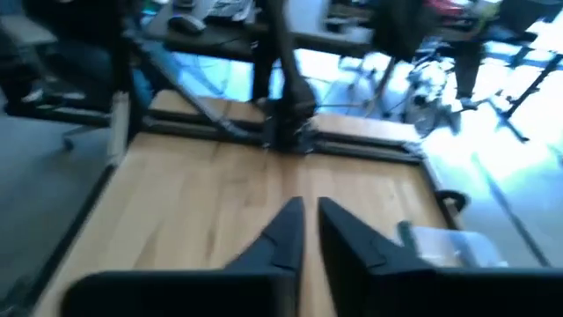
How far is the spot at pixel column 203, row 109 from where the picture was taken? [inches] Return JSON.

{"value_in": 25.1}

Quick one: depth of the spot at pixel column 537, row 18? [inches] Return JSON.

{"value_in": 83.5}

Which is at less depth: the spot at pixel column 191, row 134 or the spot at pixel column 373, row 270? Return JSON.

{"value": "spot at pixel column 373, row 270"}

The spot at pixel column 201, row 147: more than 10 inches from the lens or not? Return JSON.

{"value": true}

